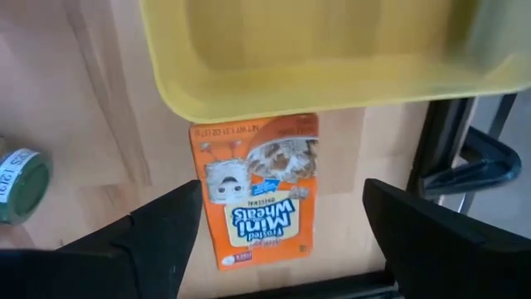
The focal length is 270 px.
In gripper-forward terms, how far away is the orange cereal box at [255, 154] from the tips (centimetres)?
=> 5.3 cm
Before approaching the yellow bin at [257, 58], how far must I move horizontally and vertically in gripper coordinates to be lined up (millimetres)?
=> left by 15 mm, then up by 49 mm
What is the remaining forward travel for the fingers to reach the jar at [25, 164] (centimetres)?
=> 4.7 cm
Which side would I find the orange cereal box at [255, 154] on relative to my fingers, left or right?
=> left
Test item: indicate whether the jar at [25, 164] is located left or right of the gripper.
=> left
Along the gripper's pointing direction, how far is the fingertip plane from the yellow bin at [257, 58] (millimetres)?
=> 86 mm
